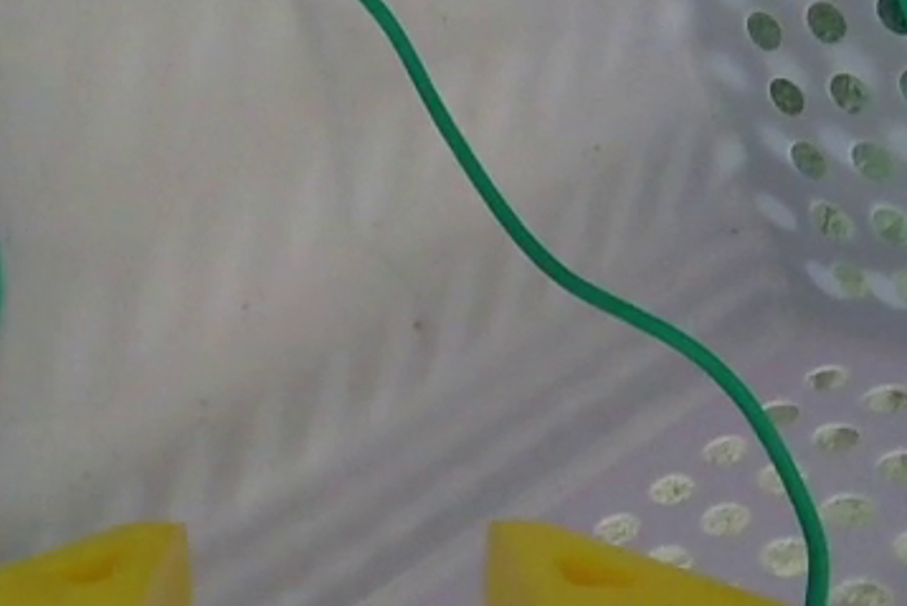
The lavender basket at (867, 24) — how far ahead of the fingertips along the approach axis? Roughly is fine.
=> 10 cm
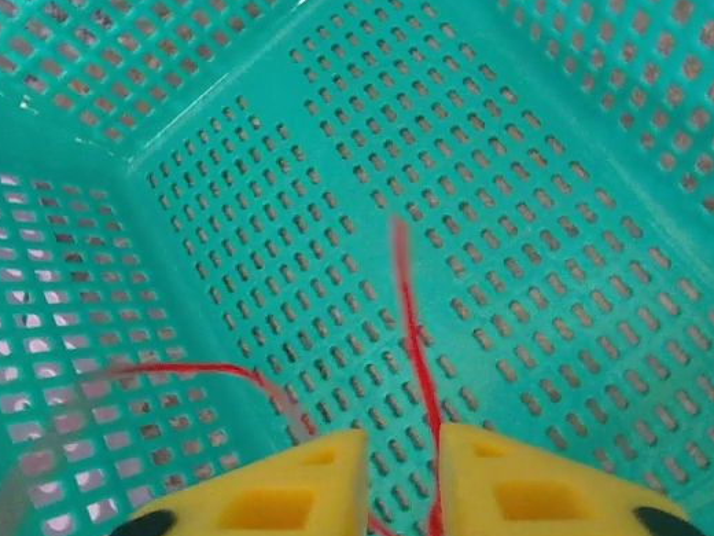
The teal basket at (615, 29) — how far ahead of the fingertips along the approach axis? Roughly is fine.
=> 12 cm
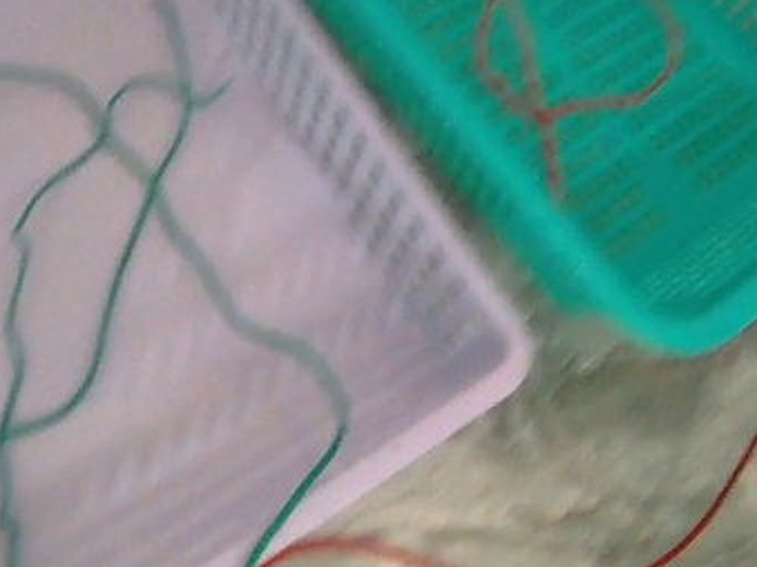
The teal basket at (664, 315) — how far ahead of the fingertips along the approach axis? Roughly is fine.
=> 21 cm
